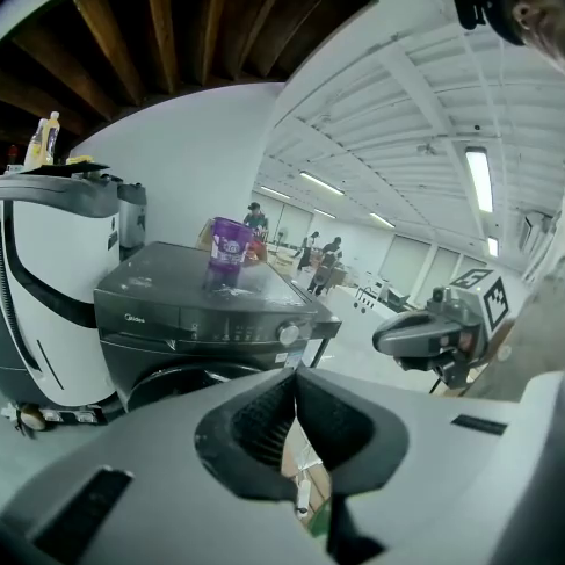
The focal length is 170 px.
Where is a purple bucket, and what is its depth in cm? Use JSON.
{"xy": [230, 236], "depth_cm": 63.5}
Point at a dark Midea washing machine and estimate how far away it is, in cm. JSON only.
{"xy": [181, 326], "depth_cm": 36.1}
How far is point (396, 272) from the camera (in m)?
5.161
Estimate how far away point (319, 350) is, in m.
1.406
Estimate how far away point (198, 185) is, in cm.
141.7
